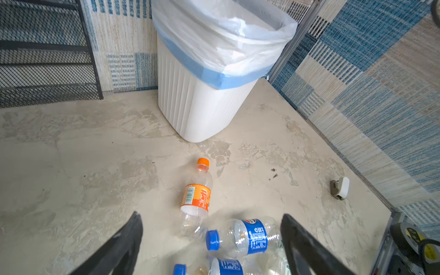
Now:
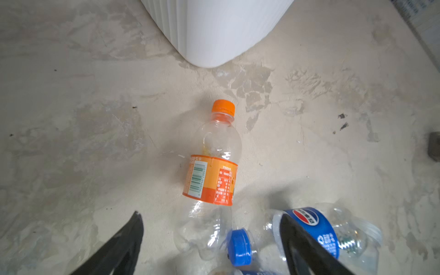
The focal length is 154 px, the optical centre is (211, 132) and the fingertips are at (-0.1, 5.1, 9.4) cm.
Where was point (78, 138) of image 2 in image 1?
[120, 179]
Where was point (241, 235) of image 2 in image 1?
[214, 232]
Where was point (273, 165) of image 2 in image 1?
[234, 197]
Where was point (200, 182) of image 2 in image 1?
[191, 196]
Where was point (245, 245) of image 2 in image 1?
[216, 236]
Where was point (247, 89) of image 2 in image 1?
[216, 154]
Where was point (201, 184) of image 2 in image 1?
[192, 197]
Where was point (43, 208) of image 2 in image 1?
[96, 219]
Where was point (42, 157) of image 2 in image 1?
[99, 189]
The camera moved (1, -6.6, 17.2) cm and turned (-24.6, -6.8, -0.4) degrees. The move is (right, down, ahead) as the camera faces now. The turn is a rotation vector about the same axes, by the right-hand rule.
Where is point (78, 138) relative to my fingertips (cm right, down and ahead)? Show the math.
In image 1: (120, 179)
Lens distortion: small
With the camera's turn undone = (120, 179) rotated by (24.6, 6.8, 0.4) degrees = (146, 110)
Disparity in x = 146 - 78 = 68 px
Pixels from centre = 146 - 211 = -65 px
Depth = (focal length * move right - pixels from centre * move ahead) / disparity = (154 * 1 - (-65) * 17.2) / 68 = (154 - (-1118)) / 68 = 1272 / 68 = 18.7 cm
Right of the camera = (x - centre x) * depth / focal length = (78 - 211) * 18.7 / 154 = -16.1 cm
Down from the camera = (y - centre y) * depth / focal length = (138 - 132) * 18.7 / 154 = 0.7 cm
Offset = (right, down, depth) - fingertips = (-16.1, 0.7, 18.7) - (-0.1, 5.1, 9.4) = (-16.0, -4.4, 9.3) cm
Between the fingers? no
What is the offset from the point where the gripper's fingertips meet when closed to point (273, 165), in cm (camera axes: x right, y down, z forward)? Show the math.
In image 1: (234, 197)
Lens distortion: small, but non-square pixels can throw off triangulation
Estimated depth: about 23.3 cm
Right of the camera: about 9.5 cm
Down from the camera: about 4.6 cm
Offset = (right, down, depth) - fingertips = (9.5, 4.6, 23.3) - (-0.1, 5.1, 9.4) = (9.6, -0.5, 13.9) cm
Between the fingers? no
